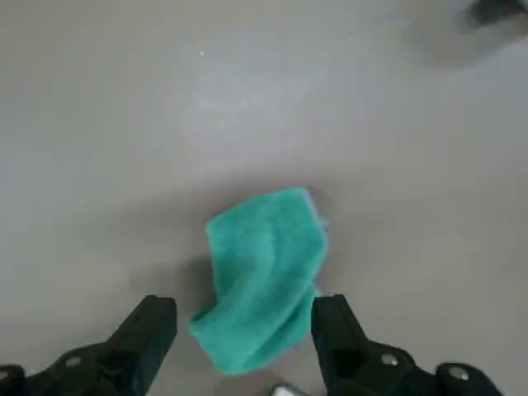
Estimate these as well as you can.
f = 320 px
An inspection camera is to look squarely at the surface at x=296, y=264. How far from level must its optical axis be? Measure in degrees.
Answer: 77 deg
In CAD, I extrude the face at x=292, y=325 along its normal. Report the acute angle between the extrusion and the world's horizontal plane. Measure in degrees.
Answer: 66 deg
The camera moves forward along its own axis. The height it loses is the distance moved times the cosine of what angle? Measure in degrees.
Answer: 8 deg
